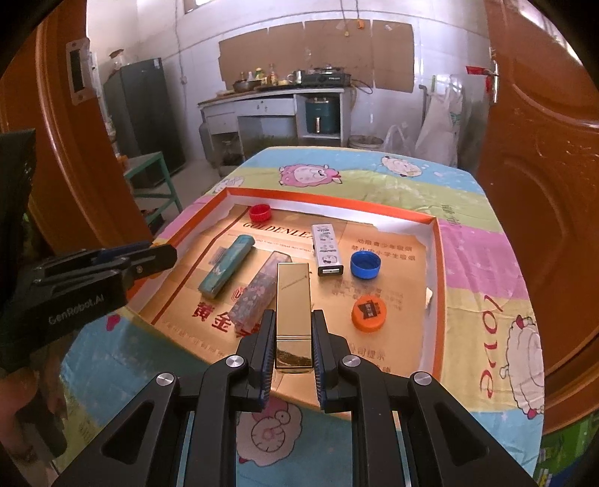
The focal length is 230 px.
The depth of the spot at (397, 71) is 4.2 feet.
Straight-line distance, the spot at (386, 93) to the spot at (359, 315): 6.5 feet.
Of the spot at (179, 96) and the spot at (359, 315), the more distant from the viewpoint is the spot at (179, 96).
